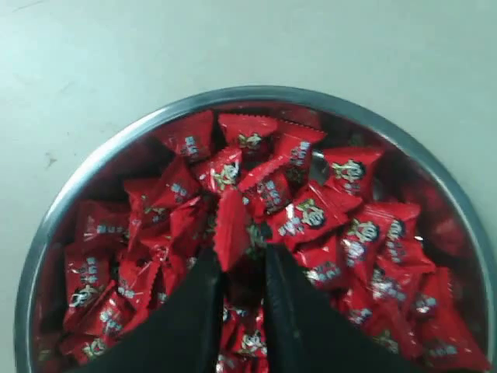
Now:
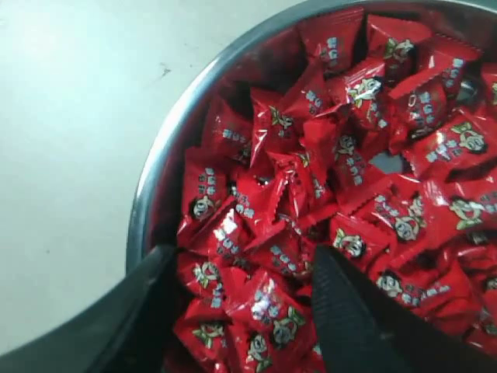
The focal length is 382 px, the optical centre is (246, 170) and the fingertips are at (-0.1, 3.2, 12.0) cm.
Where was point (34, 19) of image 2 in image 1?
out of view
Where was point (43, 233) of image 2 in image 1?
out of view
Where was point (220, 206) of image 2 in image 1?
[104, 290]
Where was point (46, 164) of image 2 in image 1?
out of view
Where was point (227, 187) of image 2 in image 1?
[110, 271]
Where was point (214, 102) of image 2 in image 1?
[84, 206]
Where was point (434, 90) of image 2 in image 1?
[277, 178]
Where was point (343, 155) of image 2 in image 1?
[210, 233]
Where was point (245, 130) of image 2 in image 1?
[122, 220]
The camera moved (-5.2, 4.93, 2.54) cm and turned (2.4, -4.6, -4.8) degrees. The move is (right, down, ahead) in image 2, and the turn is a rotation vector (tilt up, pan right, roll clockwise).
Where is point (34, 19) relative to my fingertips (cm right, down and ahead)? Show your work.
In image 1: out of view, so can't triangulate
Estimated depth: about 22.5 cm
Right of the camera = (x - centre x) * depth / focal length = (34 - 246) * 22.5 / 382 = -12.5 cm
Down from the camera = (y - centre y) * depth / focal length = (19 - 170) * 22.5 / 382 = -8.9 cm
From the fingertips = (right, down, depth) - fingertips = (-12.5, -8.9, 22.5) - (-0.1, 3.2, 12.0) = (-12.4, -12.1, 10.5) cm
Between the fingers? no
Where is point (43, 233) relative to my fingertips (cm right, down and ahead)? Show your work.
In image 1: out of view, so can't triangulate
Estimated depth: about 20.5 cm
Right of the camera = (x - centre x) * depth / focal length = (43 - 246) * 20.5 / 382 = -10.9 cm
Down from the camera = (y - centre y) * depth / focal length = (233 - 170) * 20.5 / 382 = 3.4 cm
From the fingertips = (right, down, depth) - fingertips = (-10.9, 3.4, 20.5) - (-0.1, 3.2, 12.0) = (-10.8, 0.2, 8.5) cm
Between the fingers? no
